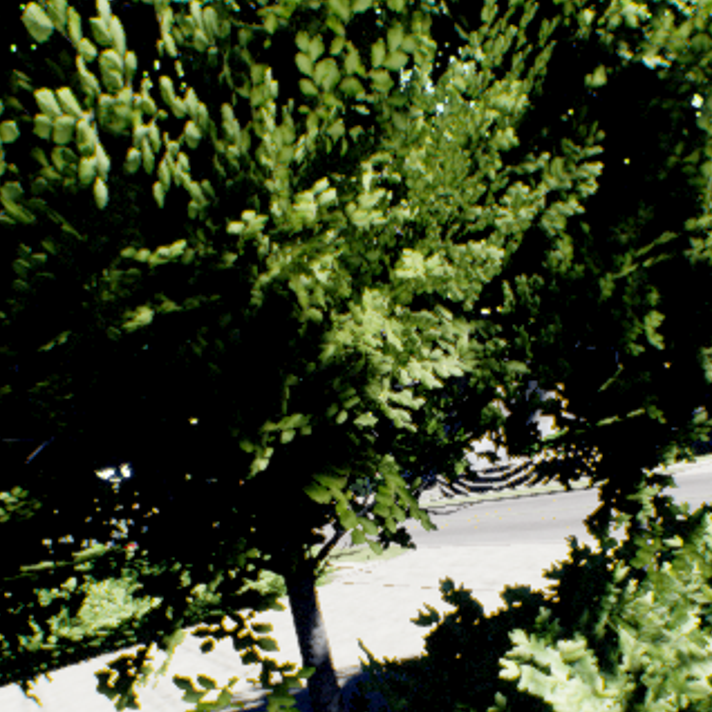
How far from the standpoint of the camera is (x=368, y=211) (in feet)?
8.68

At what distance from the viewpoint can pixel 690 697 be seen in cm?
363

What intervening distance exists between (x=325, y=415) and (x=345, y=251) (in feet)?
1.92

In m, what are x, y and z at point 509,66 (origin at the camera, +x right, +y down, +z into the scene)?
(0.87, -1.54, 4.29)

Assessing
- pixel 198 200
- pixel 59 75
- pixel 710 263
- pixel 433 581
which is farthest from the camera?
pixel 433 581

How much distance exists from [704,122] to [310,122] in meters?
2.39

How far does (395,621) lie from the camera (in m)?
10.7

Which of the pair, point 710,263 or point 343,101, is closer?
point 343,101

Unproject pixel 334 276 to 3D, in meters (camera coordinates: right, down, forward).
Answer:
(-0.07, -0.27, 2.77)

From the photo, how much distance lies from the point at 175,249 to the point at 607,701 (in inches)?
127

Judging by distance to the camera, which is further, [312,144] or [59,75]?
[59,75]

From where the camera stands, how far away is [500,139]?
11.5 feet

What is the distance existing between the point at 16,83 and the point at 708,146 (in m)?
3.24

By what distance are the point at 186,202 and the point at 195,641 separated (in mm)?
11639

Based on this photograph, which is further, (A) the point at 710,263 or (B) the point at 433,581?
(B) the point at 433,581

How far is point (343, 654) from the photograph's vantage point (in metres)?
9.30

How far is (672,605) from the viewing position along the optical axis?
13.9 ft

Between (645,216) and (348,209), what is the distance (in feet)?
8.06

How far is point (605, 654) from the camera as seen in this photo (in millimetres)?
3849

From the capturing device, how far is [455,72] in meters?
3.38

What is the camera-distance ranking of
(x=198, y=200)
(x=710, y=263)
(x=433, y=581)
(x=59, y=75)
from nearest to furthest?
(x=198, y=200)
(x=59, y=75)
(x=710, y=263)
(x=433, y=581)

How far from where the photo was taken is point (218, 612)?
15.1 metres

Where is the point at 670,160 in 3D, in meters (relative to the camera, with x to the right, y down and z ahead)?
(1.72, -1.02, 4.05)
